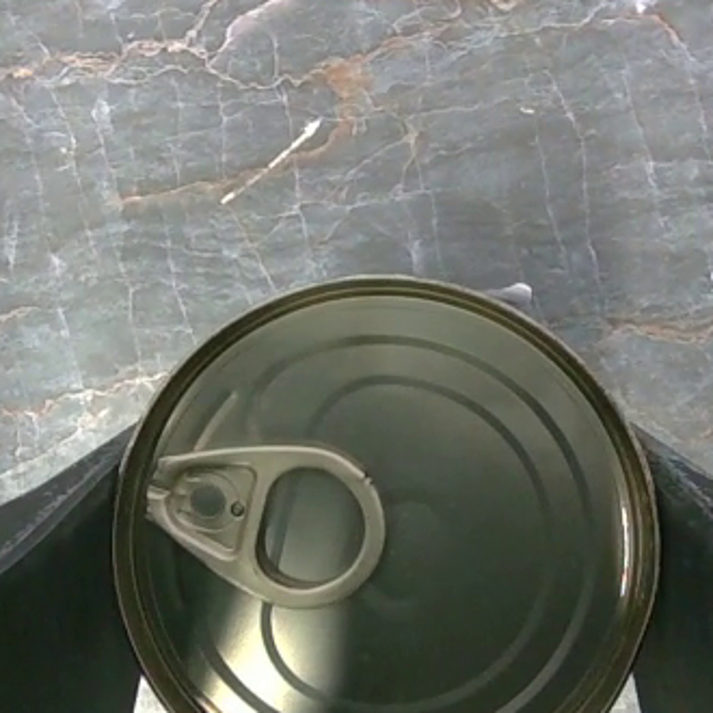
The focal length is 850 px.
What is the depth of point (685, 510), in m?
0.099
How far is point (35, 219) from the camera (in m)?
0.226
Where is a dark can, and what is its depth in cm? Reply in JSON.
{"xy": [387, 536], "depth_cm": 11.3}
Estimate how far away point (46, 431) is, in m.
0.228
